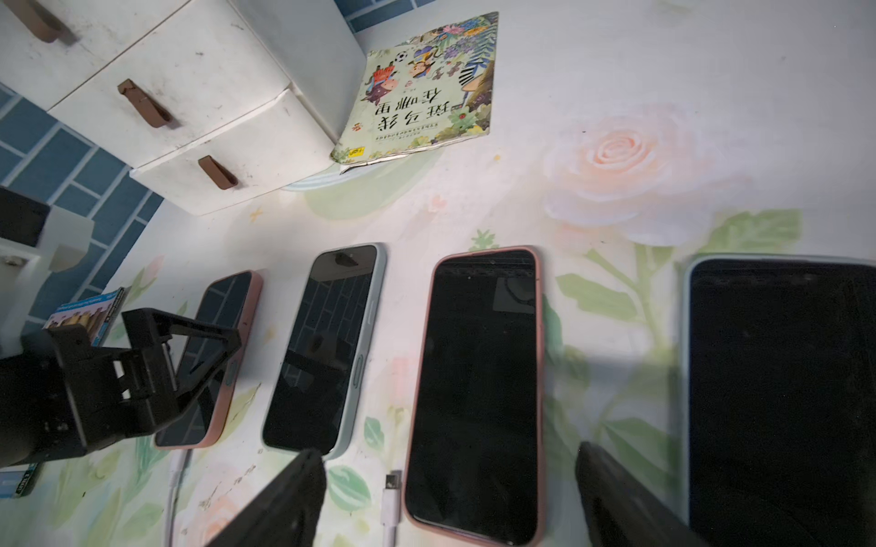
From the wrist cam's point of view, where is the white plug relative to the gripper's aim, horizontally and vertically?
Answer:
Slide 29 mm to the left and 88 mm down.
does the tool need to go right to center on the pink phone
Yes or no?
Answer:
Yes.
fingertips to the white plug, forward component along the gripper's axis only?
Answer:
The white plug: 48 mm.
how far is the pink phone in front of gripper along the direction its pointing
Answer:
Around 68 mm forward.
